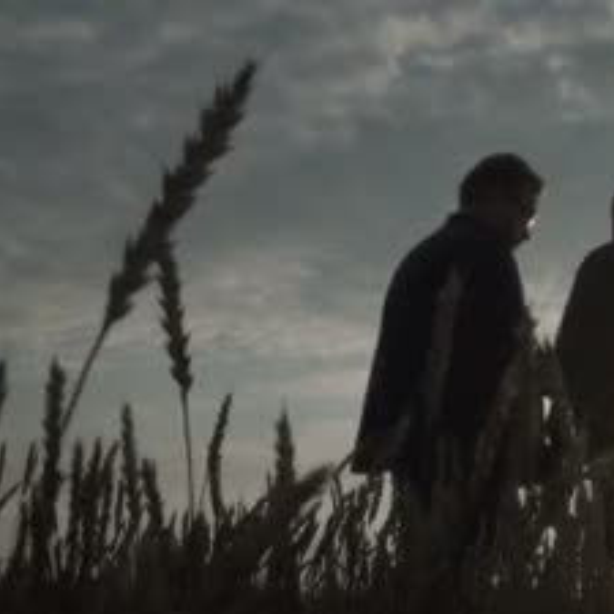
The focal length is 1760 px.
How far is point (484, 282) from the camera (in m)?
4.533
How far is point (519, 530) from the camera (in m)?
2.357
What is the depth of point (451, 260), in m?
4.533
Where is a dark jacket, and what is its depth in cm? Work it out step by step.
Location: (468, 347)
Edge pixels: (394, 468), (487, 227)
Apparent span = √((487 − 394)² + (468 − 227)²) = 258 px
Actual span ≈ 66.5 cm
Depth = focal length × actual span ÷ apparent span = 1760 × 66.5 ÷ 258 = 453.6 cm
